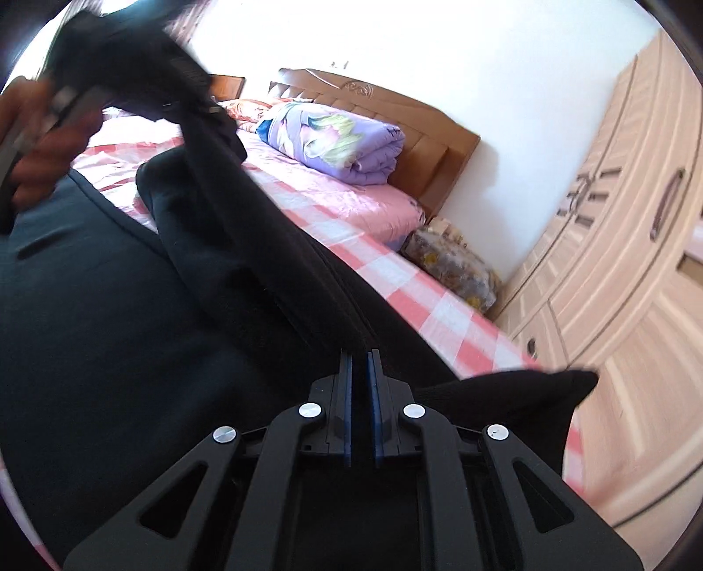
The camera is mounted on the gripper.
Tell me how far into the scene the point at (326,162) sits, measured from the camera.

~44.5 in

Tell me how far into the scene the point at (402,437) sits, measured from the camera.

~2.8 in

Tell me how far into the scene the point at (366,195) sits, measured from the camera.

~46.3 in

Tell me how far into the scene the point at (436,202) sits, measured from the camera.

~62.2 in

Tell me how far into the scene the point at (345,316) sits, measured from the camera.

~6.3 in

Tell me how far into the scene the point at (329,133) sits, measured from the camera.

~44.0 in

